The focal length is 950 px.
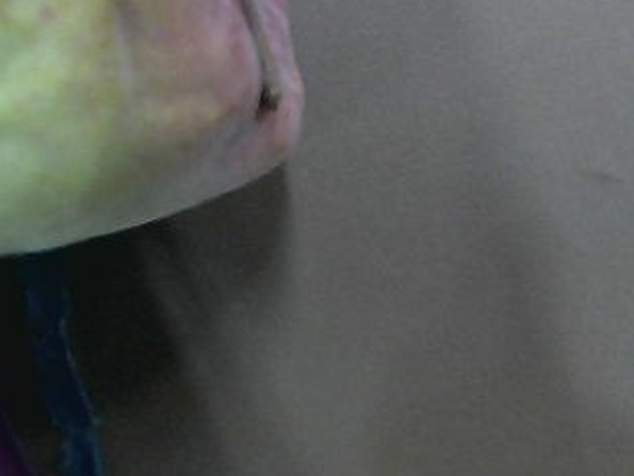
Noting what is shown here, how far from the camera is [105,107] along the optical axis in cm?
11.5

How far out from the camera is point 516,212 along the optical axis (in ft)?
0.59

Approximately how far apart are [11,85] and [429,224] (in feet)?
0.30

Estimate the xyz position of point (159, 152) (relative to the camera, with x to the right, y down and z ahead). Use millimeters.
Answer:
(-20, -11, 122)

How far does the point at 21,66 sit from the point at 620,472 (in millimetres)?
131

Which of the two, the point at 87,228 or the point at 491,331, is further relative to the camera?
the point at 491,331

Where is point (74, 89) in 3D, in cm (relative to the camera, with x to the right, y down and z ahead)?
(-2.8, -1.7, 11.4)

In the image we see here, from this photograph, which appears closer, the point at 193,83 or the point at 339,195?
the point at 193,83

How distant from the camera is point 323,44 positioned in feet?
0.60

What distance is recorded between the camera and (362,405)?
7.22 inches

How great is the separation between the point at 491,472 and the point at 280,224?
6.2 centimetres

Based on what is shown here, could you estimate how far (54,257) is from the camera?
0.19 m

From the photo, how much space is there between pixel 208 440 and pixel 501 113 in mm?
83

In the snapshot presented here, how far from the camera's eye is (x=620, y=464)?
0.18m

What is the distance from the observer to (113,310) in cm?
18.6

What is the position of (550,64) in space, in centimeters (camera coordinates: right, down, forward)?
(4.5, -3.4, 18.0)

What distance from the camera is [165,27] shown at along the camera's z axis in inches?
4.56

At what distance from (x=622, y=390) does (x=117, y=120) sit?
113mm

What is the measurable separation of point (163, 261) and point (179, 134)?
67 mm

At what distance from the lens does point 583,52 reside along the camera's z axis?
0.18 m

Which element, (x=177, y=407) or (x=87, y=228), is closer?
(x=87, y=228)
